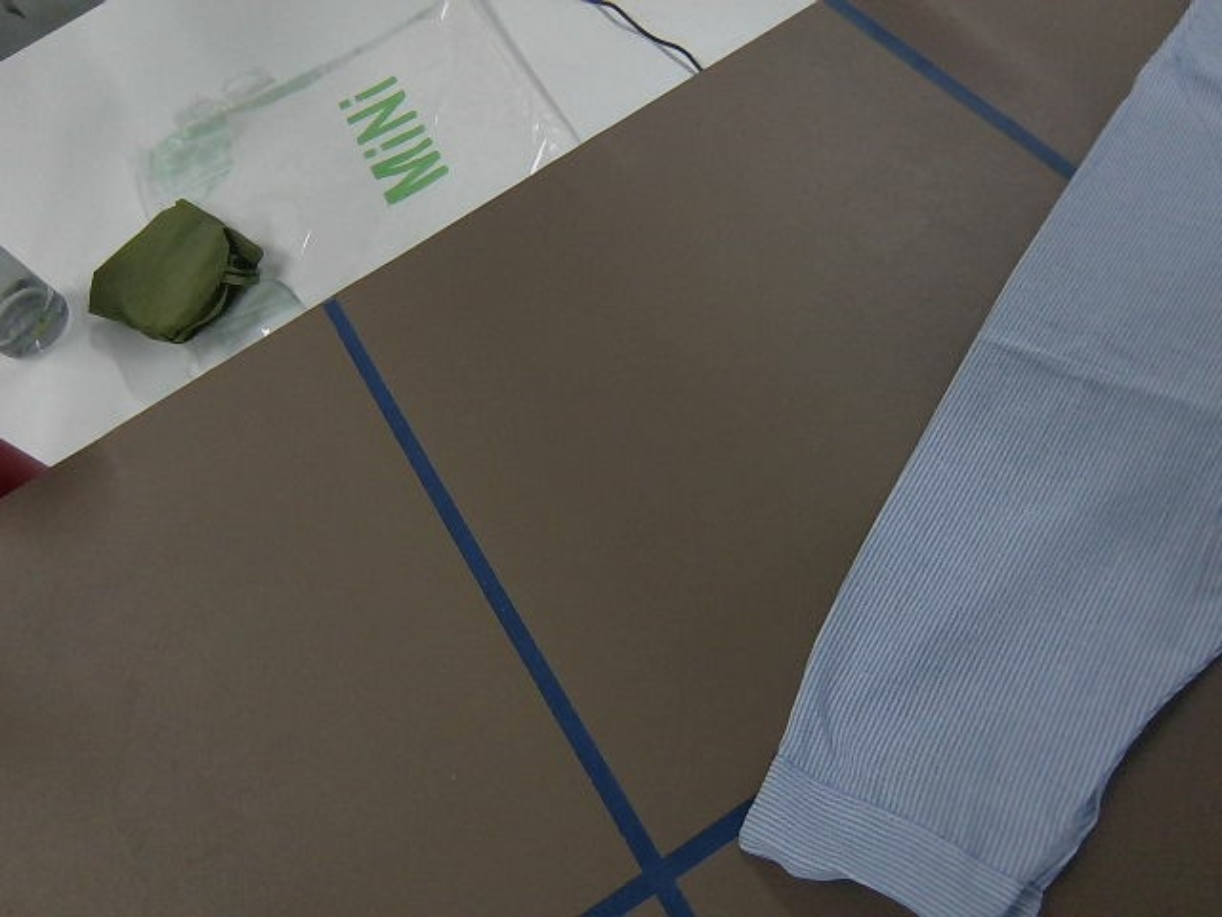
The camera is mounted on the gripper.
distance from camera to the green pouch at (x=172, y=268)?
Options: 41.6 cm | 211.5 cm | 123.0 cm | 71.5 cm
71.5 cm
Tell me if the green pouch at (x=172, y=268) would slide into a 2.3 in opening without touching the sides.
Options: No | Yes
No
